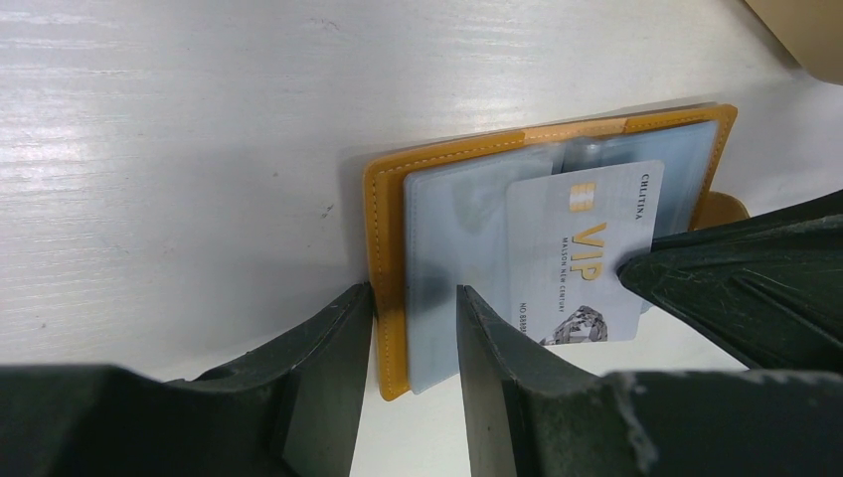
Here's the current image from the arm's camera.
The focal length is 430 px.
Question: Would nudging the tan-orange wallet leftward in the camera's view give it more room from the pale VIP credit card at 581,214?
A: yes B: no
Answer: A

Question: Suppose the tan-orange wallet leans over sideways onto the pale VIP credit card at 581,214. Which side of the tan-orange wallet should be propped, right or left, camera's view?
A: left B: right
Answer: B

